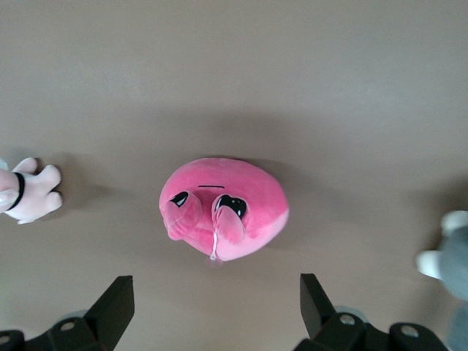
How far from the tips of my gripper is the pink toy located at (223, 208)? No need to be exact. 6 inches
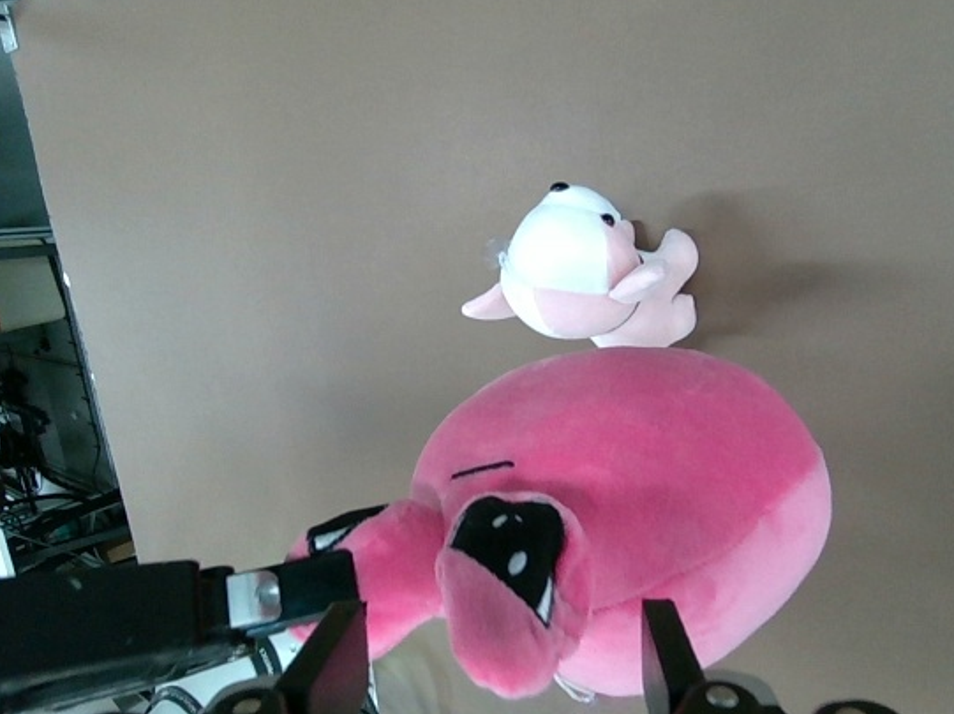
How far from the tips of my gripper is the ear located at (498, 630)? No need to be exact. 1 inch
